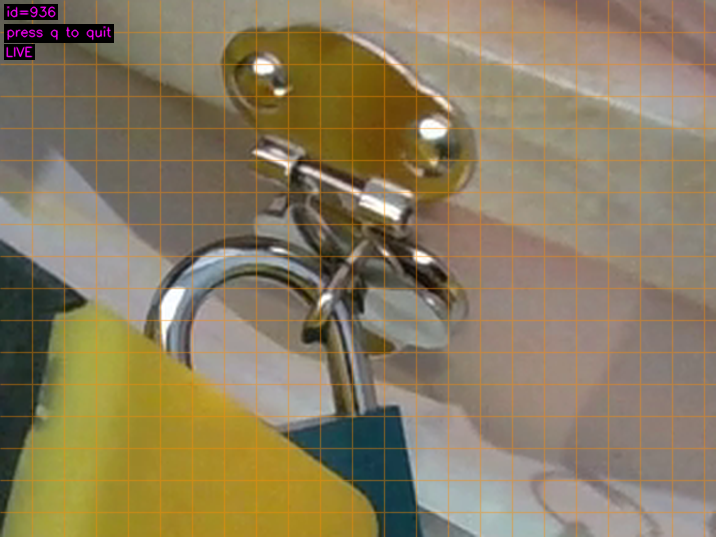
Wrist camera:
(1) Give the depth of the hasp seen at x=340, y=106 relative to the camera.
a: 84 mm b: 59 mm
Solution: a
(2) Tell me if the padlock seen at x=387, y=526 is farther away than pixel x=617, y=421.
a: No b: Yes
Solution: a
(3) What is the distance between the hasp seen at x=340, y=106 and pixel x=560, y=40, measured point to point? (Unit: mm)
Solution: 20 mm
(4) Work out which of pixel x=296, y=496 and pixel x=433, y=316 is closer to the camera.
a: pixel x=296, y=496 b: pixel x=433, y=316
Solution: a
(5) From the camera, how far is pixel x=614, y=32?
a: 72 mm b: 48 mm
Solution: a
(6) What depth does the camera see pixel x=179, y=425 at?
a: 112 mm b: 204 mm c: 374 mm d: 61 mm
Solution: d
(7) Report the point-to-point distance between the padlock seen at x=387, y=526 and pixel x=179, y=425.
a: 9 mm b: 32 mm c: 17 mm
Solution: b
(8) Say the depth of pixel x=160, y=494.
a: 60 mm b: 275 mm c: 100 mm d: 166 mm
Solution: a
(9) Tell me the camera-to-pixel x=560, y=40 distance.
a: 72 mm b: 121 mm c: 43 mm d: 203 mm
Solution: a
